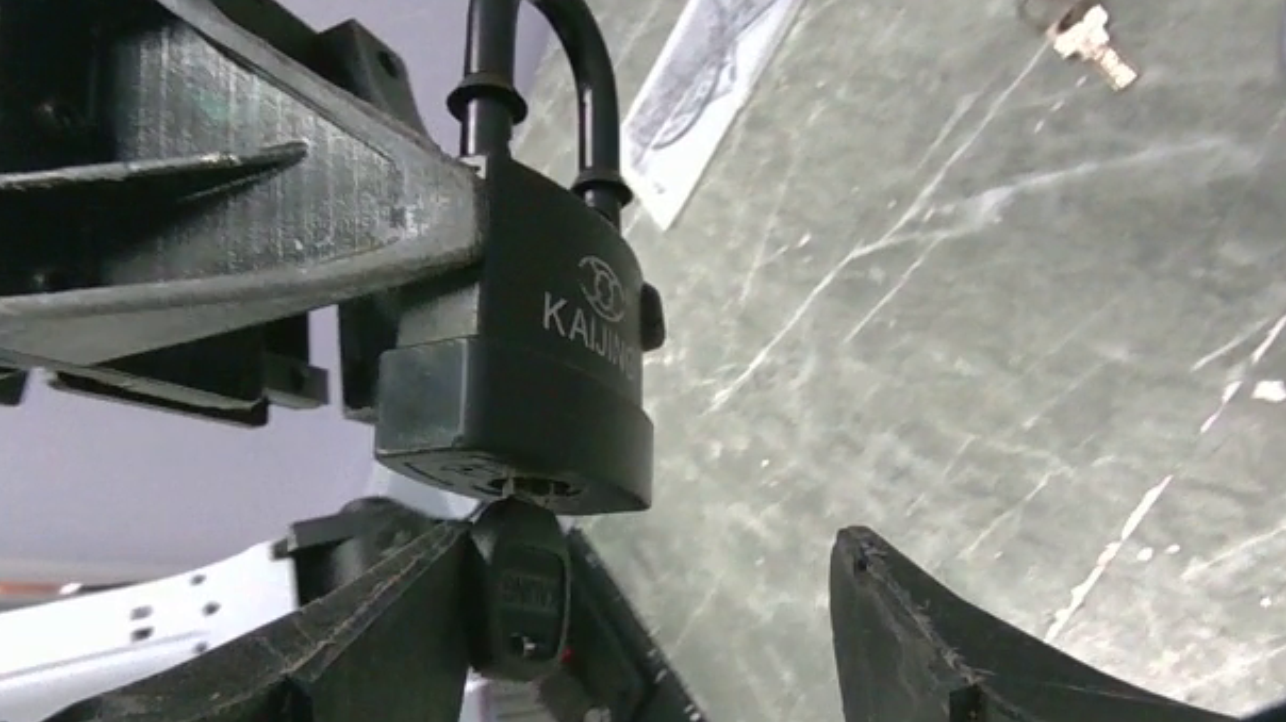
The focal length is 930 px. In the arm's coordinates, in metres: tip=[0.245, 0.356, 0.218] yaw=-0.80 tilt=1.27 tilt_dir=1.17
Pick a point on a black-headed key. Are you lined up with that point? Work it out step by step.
Black-headed key: pixel (520, 593)
Going straight down, the gripper lands at: (1210, 581)
Error right in the picture ≈ -0.010 m
Error up in the picture ≈ -0.009 m
Picture right, in the arm's axes = (cos(yaw), sin(yaw)) = (cos(-0.80), sin(-0.80)) = (0.697, -0.717)
Picture up, in the arm's axes = (-sin(yaw), cos(yaw)) = (0.717, 0.697)
Move = error right · picture right + error up · picture up = -0.010 · (0.697, -0.717) + (-0.009) · (0.717, 0.697) = (-0.013, 0.001) m
New position = tip + move = (0.245, 0.356) + (-0.013, 0.001) = (0.232, 0.357) m
Distance to move = √((-0.013)² + 0.001²) = 0.013 m
Lined up (within 0.02 m)? 0.013 < 0.02, so yes
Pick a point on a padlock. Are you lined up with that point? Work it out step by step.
Padlock: pixel (520, 392)
Going straight down, the gripper lands at: (1210, 581)
Error right in the picture ≈ 0.002 m
Error up in the picture ≈ 0.021 m
Picture right, in the arm's axes = (cos(yaw), sin(yaw)) = (cos(-0.80), sin(-0.80)) = (0.697, -0.717)
Picture up, in the arm's axes = (-sin(yaw), cos(yaw)) = (0.717, 0.697)
Move = error right · picture right + error up · picture up = 0.002 · (0.697, -0.717) + 0.021 · (0.717, 0.697) = (0.016, 0.013) m
New position = tip + move = (0.245, 0.356) + (0.016, 0.013) = (0.261, 0.369) m
Distance to move = √(0.016² + 0.013²) = 0.021 m
Lined up (within 0.02 m)? 0.021 ≥ 0.02, so no
